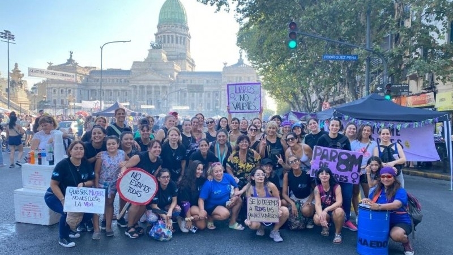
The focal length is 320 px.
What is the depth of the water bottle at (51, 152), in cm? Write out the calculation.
Opposite edges: (49, 143), (50, 165)
True size ≈ 38.6 cm
Size in pixels = √((50 − 49)² + (165 − 143)²) = 22 px
Distance from the camera = focal length × true size ÷ size in pixels = 320 × 38.6 ÷ 22 = 561.5 cm
